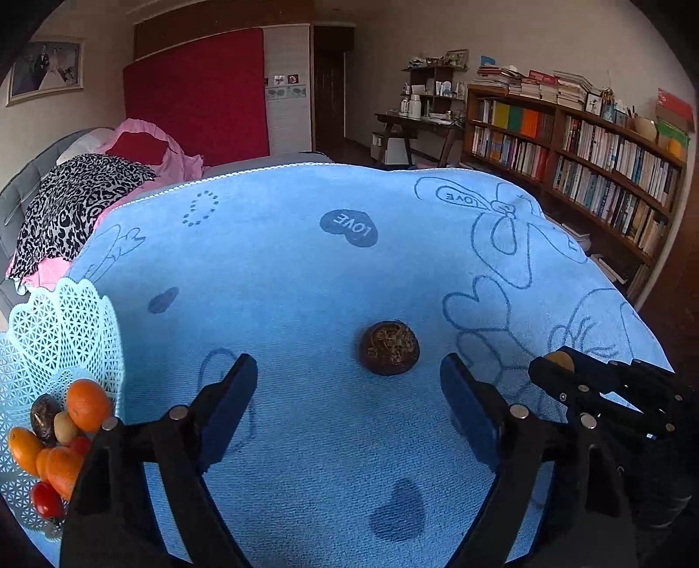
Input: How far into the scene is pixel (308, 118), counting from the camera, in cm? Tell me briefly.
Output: Roughly 303.9 cm.
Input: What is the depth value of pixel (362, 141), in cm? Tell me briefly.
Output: Around 416.2 cm.
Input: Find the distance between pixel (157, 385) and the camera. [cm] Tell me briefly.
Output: It's 14.8 cm away.
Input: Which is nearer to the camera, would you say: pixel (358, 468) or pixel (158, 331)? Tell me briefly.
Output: The closer one is pixel (358, 468).
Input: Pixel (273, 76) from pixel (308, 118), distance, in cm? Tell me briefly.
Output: My estimate is 78.0 cm.
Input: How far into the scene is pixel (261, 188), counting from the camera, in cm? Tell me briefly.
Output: 34.6 cm, roughly.
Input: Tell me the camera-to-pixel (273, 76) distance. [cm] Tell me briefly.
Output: Looks like 253.7 cm.
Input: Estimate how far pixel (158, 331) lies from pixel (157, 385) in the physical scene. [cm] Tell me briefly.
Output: Around 5.1 cm.
